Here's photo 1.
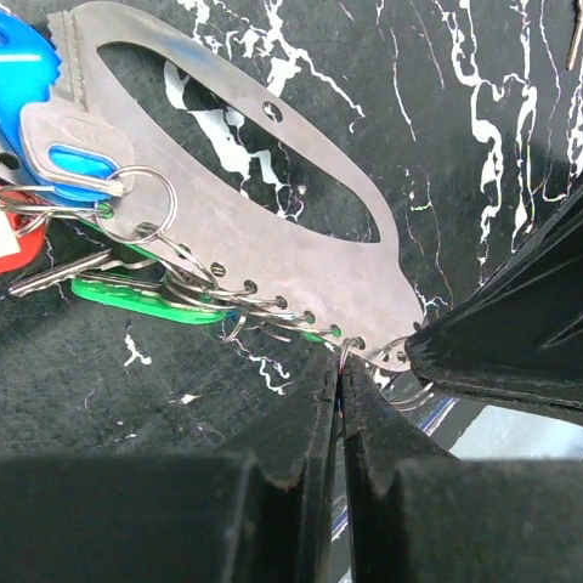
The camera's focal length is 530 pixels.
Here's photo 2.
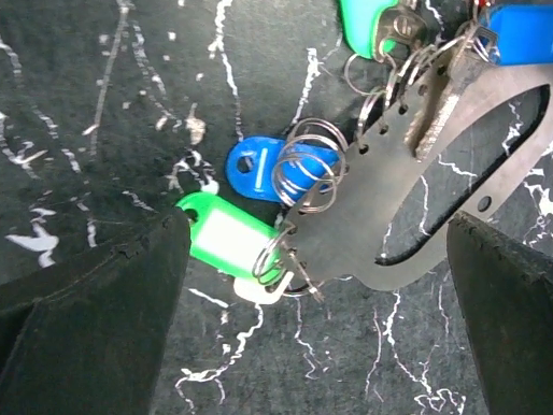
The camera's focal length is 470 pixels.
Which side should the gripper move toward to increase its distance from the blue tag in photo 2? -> left
